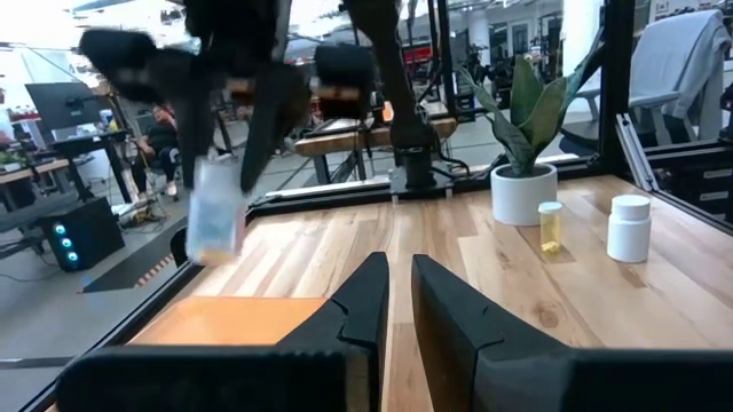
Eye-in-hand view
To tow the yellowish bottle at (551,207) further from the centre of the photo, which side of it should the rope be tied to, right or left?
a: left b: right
b: right
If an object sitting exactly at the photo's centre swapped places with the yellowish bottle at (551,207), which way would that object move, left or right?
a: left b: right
b: right
